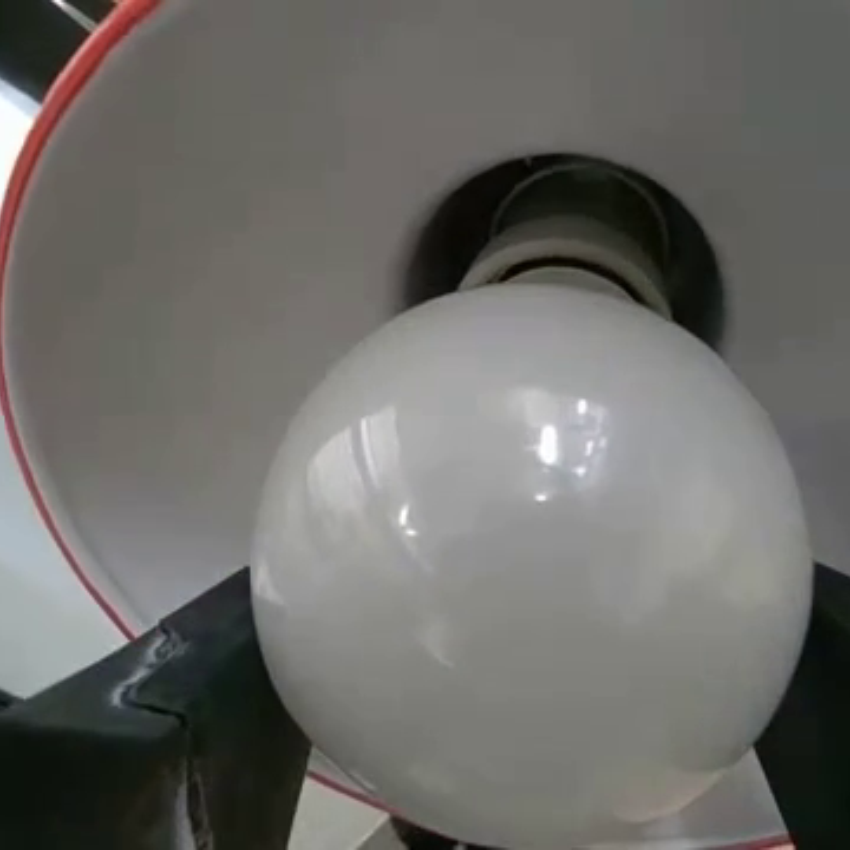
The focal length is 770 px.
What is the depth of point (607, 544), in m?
0.068
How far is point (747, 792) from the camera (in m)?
0.121
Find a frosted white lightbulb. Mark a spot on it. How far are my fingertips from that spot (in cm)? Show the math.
Where the fingertips would meet: pixel (527, 559), depth ≈ 10.9 cm
Frosted white lightbulb: pixel (530, 567), depth ≈ 6.8 cm
Ahead = object depth - fingertip depth = 6.8 - 10.9 = -4.1 cm
Right of the fingertips ≈ -0.4 cm
Down from the fingertips ≈ -0.6 cm
Distance = √(ahead² + right² + down²) = √((-4.1)² + (-0.4)² + (-0.6)²) = 4.2 cm
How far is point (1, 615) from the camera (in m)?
2.456
